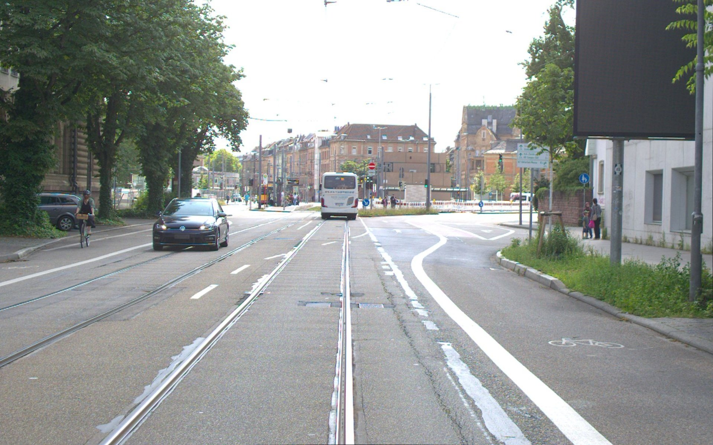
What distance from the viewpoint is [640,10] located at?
2450 centimetres

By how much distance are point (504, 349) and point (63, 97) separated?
32.7 m

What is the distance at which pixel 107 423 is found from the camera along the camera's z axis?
8605 mm

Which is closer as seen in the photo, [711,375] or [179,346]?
[711,375]

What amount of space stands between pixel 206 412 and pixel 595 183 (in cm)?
6931

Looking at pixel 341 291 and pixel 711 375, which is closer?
pixel 711 375

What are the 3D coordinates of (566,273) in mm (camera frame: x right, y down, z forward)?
(4320, 1116, 25935)

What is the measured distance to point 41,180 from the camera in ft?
144

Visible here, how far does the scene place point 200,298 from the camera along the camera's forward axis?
1899 centimetres

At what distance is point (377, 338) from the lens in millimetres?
14129

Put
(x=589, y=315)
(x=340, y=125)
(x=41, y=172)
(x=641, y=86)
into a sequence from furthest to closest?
(x=340, y=125) > (x=41, y=172) > (x=641, y=86) > (x=589, y=315)

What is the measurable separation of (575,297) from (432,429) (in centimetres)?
1346

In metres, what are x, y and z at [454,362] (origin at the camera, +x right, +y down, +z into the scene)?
(0.96, 1.37, 12.10)

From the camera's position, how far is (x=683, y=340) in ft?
49.6

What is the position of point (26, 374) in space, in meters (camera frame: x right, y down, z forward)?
(-2.75, 1.30, 10.65)

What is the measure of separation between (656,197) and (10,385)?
39.0 metres

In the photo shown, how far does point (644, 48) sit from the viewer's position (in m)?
24.5

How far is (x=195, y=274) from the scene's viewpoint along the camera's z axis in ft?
80.1

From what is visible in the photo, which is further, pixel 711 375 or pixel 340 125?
pixel 340 125

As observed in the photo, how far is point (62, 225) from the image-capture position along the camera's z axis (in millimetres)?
44644

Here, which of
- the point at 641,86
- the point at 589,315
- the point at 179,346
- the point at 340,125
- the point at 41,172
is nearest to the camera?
the point at 179,346

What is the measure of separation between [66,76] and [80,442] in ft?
120

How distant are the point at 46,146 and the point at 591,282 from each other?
2570 centimetres
